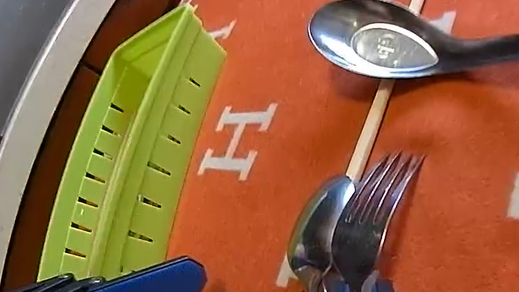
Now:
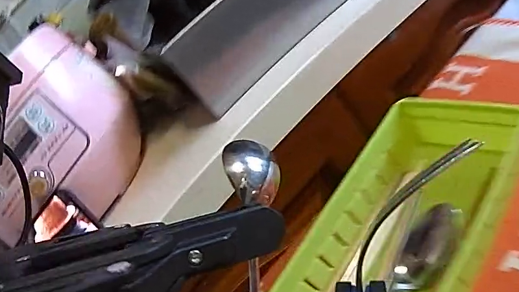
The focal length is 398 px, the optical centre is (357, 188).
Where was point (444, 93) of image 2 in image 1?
hidden
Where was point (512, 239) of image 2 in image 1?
[209, 138]
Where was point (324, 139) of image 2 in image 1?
hidden
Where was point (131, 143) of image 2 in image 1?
out of view
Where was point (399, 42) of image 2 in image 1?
out of view
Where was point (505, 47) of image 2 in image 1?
out of view
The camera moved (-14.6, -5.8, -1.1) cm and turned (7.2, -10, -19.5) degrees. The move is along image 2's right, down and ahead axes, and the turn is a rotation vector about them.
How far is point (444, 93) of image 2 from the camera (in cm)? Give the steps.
Match in image 1: hidden, so can't triangulate
Depth ≈ 38.2 cm
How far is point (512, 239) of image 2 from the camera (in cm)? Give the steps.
Match in image 1: (209, 138)
Lens distortion: too large to triangulate
Depth ≈ 25.5 cm
